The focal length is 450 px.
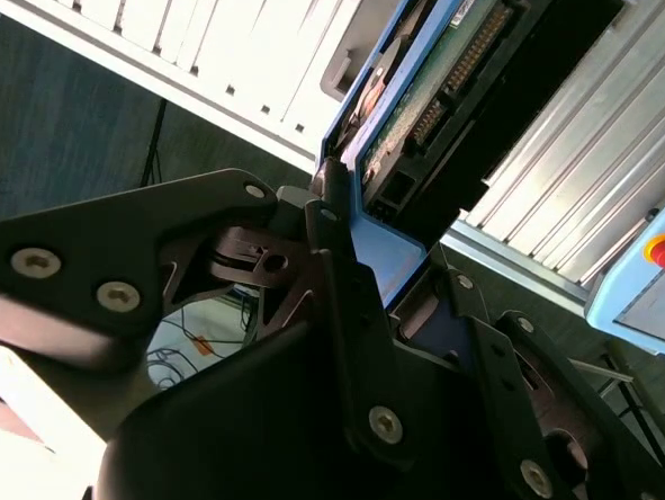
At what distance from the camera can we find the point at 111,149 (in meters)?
1.353

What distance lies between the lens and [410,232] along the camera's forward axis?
0.446ft

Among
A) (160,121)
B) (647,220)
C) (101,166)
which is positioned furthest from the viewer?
(101,166)

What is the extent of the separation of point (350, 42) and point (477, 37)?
34.0 centimetres

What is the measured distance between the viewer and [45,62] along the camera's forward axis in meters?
1.235

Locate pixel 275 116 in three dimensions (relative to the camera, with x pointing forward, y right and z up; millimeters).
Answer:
(467, -60, 140)

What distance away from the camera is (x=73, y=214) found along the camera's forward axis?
0.079 meters

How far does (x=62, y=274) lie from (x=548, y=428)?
0.353ft

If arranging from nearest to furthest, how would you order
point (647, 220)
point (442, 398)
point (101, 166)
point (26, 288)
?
point (26, 288)
point (442, 398)
point (647, 220)
point (101, 166)

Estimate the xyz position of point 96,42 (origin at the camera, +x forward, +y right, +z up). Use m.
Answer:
(0.440, -0.235, 0.206)

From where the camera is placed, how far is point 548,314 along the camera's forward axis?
1549 mm

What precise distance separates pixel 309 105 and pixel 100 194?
1213mm

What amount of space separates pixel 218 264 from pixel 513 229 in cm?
48.1

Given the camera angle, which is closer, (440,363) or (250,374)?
(250,374)

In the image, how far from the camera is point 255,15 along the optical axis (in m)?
0.417

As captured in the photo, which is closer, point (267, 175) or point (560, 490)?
point (560, 490)

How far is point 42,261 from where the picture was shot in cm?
6.8

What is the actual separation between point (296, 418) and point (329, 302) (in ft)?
0.077

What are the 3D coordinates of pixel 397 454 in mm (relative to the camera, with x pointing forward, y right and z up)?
(63, 9, -29)

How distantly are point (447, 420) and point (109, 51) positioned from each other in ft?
1.614

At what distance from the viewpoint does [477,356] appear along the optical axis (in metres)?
0.093

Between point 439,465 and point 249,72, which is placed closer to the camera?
point 439,465

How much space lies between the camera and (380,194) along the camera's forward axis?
0.132 meters
